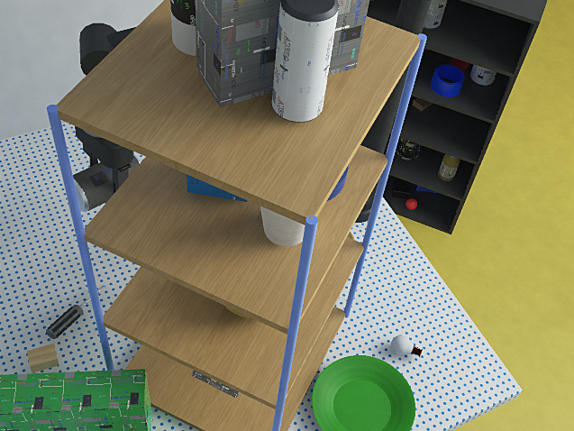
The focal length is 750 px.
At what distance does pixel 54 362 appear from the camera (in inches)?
49.44

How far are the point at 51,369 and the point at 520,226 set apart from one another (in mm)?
1863

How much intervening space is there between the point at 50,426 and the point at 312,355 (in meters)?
0.441

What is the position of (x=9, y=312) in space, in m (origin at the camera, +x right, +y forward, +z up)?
(-0.480, 1.323, -0.168)

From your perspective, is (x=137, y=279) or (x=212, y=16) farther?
(x=137, y=279)

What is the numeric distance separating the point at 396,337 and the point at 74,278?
588 millimetres

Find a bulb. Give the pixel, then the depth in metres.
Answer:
(404, 346), 1.305 metres

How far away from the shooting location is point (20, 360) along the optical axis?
126.9cm

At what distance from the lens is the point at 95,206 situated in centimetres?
129.0

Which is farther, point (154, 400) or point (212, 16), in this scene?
point (154, 400)

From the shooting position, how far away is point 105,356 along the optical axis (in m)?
1.154

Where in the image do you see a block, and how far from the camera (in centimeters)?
[42, 358], 125.0 centimeters

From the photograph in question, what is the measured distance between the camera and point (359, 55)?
84.5cm

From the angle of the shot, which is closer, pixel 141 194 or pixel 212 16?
pixel 212 16

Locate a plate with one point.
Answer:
[363,400]

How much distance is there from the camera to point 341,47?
2.608 ft

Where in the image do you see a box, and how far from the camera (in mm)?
(70, 406), 1057 mm

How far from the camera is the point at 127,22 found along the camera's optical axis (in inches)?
58.65

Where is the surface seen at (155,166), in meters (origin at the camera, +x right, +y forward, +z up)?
(-0.172, 0.993, 0.064)

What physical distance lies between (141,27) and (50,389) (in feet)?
1.751

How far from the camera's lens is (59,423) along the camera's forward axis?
1.083 metres
